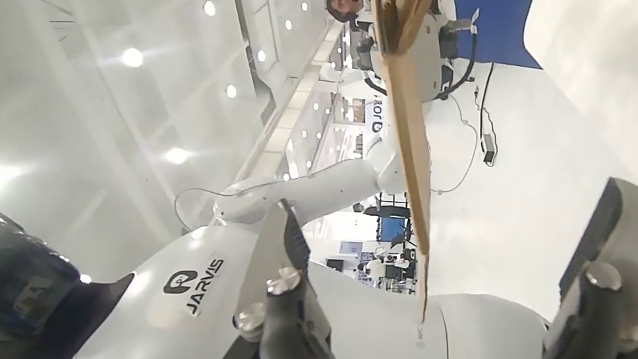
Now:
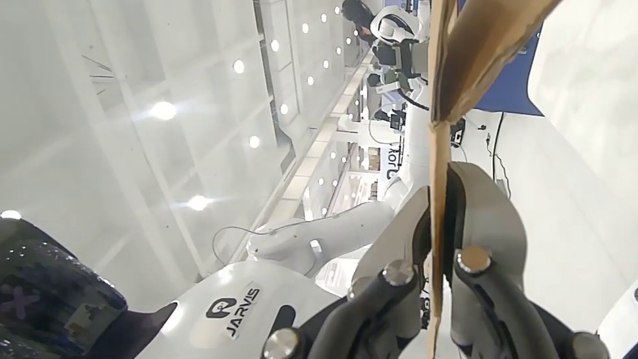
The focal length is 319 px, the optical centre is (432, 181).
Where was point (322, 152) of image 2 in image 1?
[304, 103]
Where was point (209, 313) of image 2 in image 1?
[167, 287]
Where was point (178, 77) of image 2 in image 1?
[144, 20]
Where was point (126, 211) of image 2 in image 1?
[101, 167]
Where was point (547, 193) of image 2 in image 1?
[535, 149]
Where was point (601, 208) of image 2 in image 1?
[589, 166]
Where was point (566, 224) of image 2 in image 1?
[552, 181]
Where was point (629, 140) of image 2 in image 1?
out of view
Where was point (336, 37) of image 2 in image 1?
out of view
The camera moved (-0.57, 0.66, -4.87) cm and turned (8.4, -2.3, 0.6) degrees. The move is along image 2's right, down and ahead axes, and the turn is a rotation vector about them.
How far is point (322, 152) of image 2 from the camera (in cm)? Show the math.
Same point in image 1: (304, 103)
Lens distortion: small
Without the rotation = (304, 103) rotated by (-8.4, 2.3, -0.6) degrees = (321, 153)
Parallax in x = 321 - 322 = -1 px, too small to triangulate
Estimated depth ≈ 616.1 cm
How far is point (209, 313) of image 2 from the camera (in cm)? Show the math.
Same point in image 1: (167, 287)
Lens distortion: too large to triangulate
Estimated depth ≈ 37.8 cm
